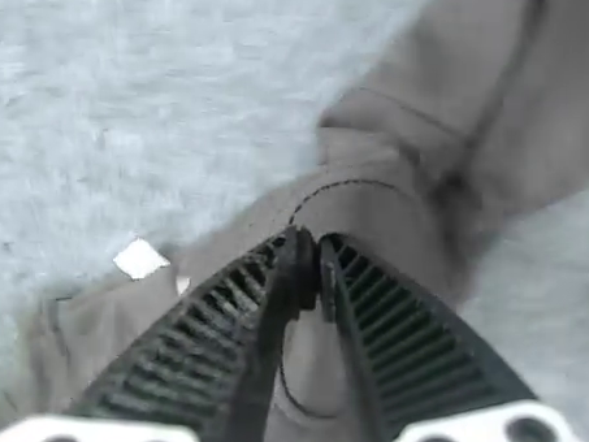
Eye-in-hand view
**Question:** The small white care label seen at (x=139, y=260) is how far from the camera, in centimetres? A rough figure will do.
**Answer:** About 25 cm from the camera.

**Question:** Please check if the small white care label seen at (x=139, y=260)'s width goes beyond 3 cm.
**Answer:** No

